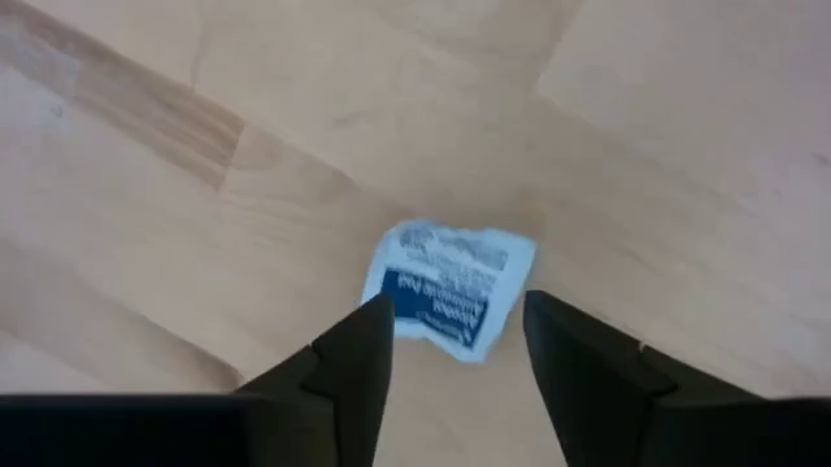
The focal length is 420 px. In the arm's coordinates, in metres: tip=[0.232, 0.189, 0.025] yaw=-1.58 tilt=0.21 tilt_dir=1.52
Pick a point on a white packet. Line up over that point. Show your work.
White packet: at (443, 278)
Where the gripper would land: (463, 282)
Offset right in the image ≈ -0.007 m
Offset up in the image ≈ 0.000 m
Image right, in the arm's axes = (cos(yaw), sin(yaw)) = (cos(-1.58), sin(-1.58)) = (-0.009, -1.000)
Image up, in the arm's axes = (-sin(yaw), cos(yaw)) = (1.000, -0.009)
Move = offset right × image right + offset up × image up = -0.007 × (-0.009, -1.000) + 0.000 × (1.000, -0.009) = (0.000, 0.007) m
Goal = tip + move = (0.232, 0.189) + (0.000, 0.007) = (0.232, 0.196) m
Distance to move = √(0.000² + 0.007²) = 0.007 m
Lined up already (within 0.02 m)? 0.007 < 0.02, so yes
